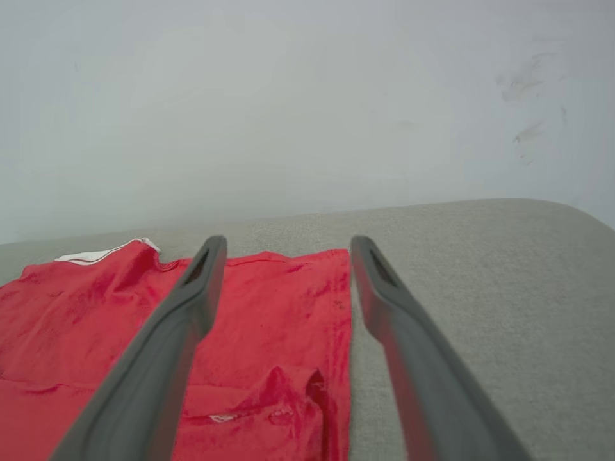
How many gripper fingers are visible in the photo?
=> There are two gripper fingers visible.
Could you check which is nearer to the camera, the wall at <286, 96> or the spot at <393, 191>?
=> the wall at <286, 96>
What's the z-distance of the spot at <583, 439> from the camera?
=> 182 millimetres
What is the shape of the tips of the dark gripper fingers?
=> Rounded
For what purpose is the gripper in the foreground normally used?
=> Grasping and holding objects
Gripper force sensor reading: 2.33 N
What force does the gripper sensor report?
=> 2.33 N
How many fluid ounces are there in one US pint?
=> There are 16 US fluid ounces in one US pint.
What's the distance to the spot at <483, 114> from the camera position?
=> 526 millimetres
